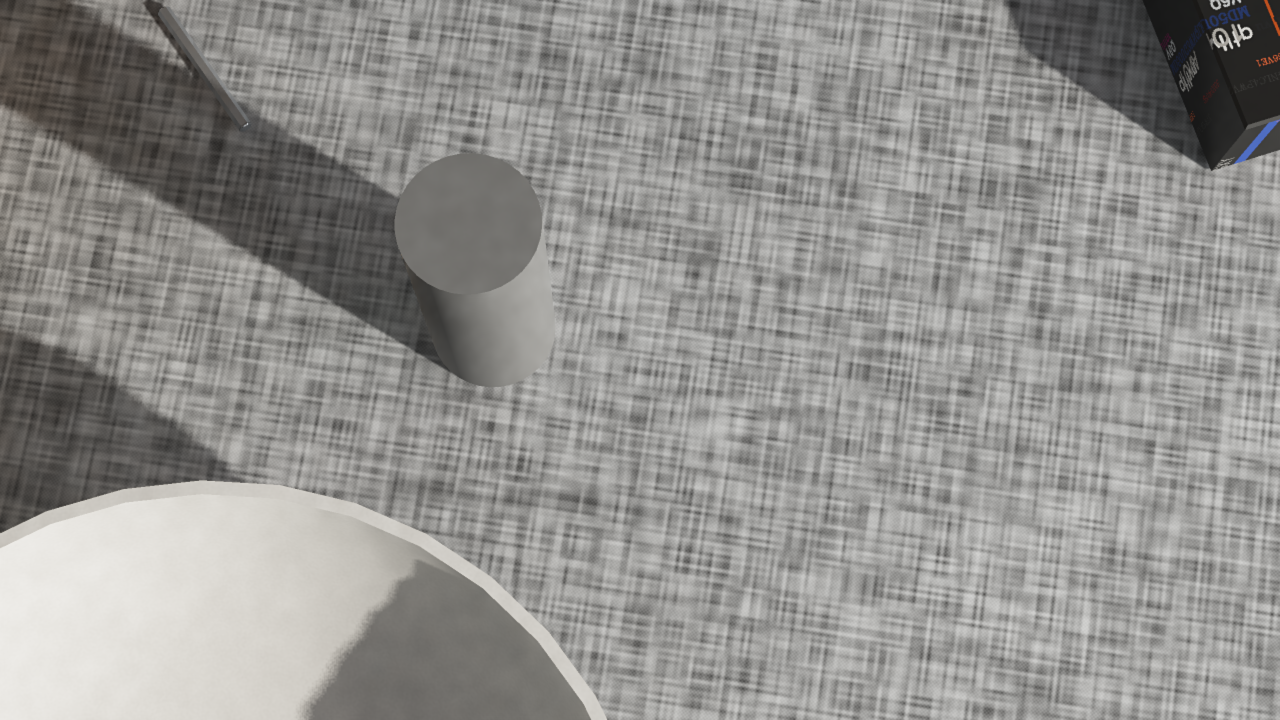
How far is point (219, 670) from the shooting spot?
50.0cm

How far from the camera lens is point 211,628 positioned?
49.7cm

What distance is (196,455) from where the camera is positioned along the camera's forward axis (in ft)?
1.712

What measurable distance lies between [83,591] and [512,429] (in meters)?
0.108

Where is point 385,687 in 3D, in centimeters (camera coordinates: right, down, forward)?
(-5.9, 7.6, 49.7)

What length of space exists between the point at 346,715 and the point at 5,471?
0.340 ft

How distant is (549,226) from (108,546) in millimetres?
134

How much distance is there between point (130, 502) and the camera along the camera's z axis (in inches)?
18.29

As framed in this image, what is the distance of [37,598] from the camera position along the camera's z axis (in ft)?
1.583

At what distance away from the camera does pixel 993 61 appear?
21.52 inches

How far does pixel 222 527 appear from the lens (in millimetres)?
480

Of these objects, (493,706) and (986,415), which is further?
(986,415)

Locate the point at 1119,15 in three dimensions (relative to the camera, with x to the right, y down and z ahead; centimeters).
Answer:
(12.2, -8.8, 55.0)

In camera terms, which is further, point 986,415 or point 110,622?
point 986,415

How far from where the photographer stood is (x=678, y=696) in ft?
1.670

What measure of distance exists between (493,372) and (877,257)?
0.101 m

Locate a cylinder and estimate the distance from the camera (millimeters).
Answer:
(478, 267), 444 millimeters
